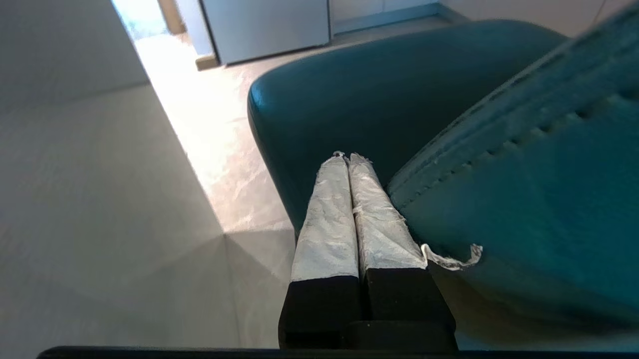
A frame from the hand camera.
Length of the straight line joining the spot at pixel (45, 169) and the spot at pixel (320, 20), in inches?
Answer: 73.9 in.
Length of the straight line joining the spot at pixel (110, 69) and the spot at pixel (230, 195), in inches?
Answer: 28.6 in.
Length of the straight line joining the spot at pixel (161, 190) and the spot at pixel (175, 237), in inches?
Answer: 3.4 in.
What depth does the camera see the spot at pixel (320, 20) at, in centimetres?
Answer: 187.5 cm.
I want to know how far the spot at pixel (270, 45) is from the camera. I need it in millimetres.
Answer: 1871 mm.
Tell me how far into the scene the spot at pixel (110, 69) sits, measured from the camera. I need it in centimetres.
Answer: 46.2 cm.
